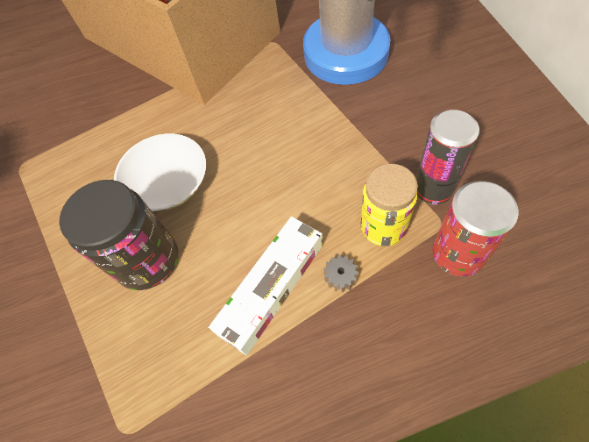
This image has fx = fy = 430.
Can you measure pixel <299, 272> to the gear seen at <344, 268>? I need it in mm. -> 55
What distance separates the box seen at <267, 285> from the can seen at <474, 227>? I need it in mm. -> 238
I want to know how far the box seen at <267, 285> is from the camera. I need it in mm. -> 512
